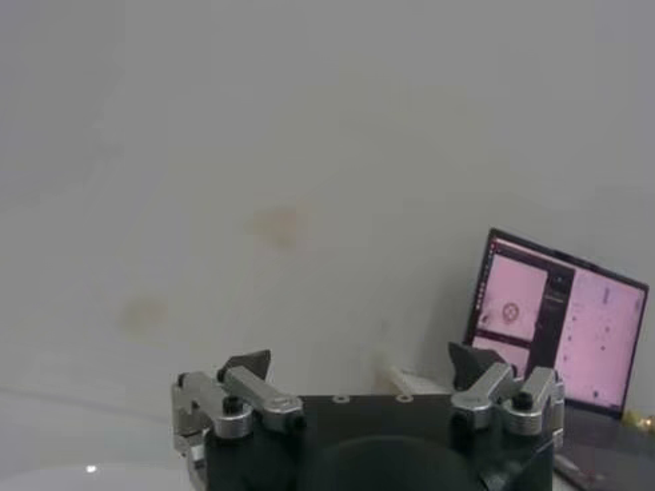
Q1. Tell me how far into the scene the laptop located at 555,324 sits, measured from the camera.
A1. 71.4 cm.

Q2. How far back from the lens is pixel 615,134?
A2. 82.9 cm.

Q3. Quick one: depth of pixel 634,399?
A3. 88.0 cm.

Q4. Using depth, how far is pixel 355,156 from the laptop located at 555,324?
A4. 43.2 cm.

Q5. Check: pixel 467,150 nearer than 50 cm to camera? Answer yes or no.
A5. No.

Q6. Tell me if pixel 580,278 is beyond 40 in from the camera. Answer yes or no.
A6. No.

